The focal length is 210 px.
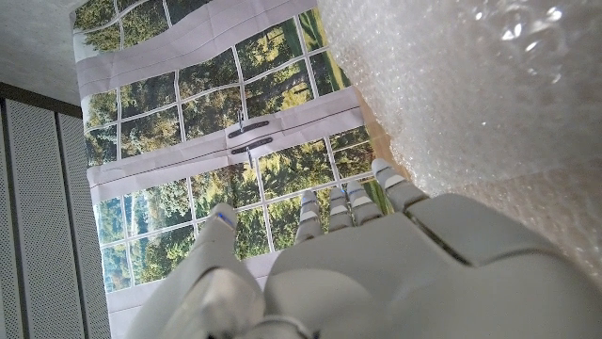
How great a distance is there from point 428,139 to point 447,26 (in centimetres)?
10.6

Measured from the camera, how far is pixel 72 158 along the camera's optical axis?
1.257 m

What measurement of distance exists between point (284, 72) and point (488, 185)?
0.537m

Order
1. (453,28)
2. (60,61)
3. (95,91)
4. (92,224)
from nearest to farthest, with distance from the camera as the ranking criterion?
1. (453,28)
2. (95,91)
3. (60,61)
4. (92,224)

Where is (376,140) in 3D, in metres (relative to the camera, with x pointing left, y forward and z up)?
(-0.179, 0.466, 0.069)

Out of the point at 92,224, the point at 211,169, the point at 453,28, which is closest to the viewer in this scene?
the point at 453,28

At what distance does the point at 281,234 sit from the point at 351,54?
40.4cm

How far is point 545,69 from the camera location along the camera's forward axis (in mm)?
83

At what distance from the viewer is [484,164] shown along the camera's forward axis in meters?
0.145

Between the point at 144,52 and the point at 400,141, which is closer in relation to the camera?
the point at 400,141

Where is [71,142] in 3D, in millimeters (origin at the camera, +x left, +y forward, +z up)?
(1371, 1276, 179)

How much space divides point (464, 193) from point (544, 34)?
0.439ft

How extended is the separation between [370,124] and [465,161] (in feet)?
1.122

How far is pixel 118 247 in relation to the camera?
0.577 meters

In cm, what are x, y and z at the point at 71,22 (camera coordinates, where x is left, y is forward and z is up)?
(85.7, 79.9, 53.3)

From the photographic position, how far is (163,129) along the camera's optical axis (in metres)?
0.621

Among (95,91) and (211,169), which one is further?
(95,91)

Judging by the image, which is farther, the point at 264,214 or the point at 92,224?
the point at 92,224

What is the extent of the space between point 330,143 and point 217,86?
0.371 meters

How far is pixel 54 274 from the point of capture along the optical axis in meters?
1.012

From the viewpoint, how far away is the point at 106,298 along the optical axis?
1.875 ft

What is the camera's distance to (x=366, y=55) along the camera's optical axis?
21.5 centimetres

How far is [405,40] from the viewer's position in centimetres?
15.3
